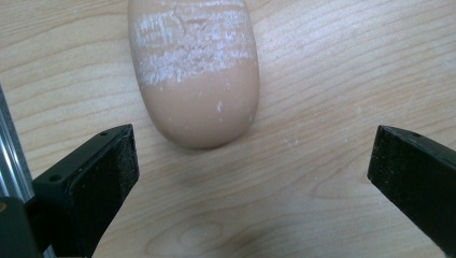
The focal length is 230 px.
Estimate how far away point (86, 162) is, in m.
0.062
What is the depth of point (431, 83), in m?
0.126
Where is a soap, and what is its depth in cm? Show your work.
Pixel: (194, 45)
Edge pixels: (136, 74), (258, 74)
Span in the image = 258 - 136 = 122 px
Real span ≈ 5.5 cm
Depth = focal length * real span / span in the image = 230 * 5.5 / 122 = 10.4 cm
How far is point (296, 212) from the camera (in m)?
0.128
